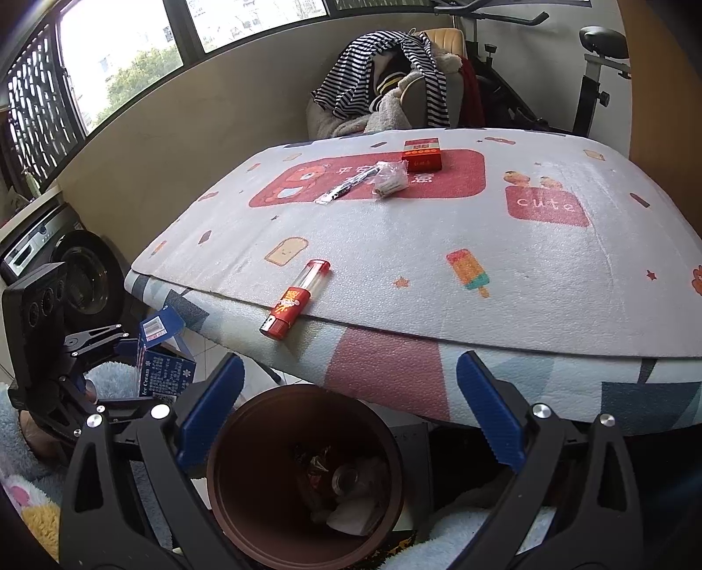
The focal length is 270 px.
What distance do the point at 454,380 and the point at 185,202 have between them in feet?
4.41

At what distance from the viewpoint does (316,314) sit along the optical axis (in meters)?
0.21

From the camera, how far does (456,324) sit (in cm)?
16.6

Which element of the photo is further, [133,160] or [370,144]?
[133,160]

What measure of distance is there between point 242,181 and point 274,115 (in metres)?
0.69

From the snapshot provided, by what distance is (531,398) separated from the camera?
117mm

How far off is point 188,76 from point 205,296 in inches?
45.87

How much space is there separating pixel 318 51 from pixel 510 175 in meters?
1.16

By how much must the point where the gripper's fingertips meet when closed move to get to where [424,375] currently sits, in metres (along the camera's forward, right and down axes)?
(0.023, 0.043, 0.021)

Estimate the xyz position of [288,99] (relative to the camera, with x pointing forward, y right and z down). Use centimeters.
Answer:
(100.0, -28.5, -82.3)

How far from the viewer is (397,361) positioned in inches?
6.46

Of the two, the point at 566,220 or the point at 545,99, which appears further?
the point at 545,99

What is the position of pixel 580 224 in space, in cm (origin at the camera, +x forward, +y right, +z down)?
(19.1, 22.6, -5.6)

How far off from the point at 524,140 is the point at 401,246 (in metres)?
0.38

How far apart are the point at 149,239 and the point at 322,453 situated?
51.01 inches

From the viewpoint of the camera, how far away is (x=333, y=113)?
902 millimetres

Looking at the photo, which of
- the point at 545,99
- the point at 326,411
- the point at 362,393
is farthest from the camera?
the point at 545,99

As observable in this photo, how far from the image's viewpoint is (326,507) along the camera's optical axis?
33.0 centimetres

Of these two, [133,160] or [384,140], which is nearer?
[384,140]

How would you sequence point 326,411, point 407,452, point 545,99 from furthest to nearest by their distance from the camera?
point 545,99
point 407,452
point 326,411

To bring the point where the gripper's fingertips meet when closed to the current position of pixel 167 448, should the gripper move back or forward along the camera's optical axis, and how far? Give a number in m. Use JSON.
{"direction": "back", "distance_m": 0.080}

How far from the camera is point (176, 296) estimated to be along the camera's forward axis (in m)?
0.30

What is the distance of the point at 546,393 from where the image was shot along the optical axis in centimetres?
11.5

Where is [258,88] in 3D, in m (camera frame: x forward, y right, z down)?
(0.921, -0.413, -0.856)

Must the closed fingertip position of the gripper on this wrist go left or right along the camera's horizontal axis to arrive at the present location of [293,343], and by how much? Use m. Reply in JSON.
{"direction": "left", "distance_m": 0.045}

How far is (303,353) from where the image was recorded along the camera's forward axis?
191 mm

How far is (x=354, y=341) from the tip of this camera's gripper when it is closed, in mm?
54
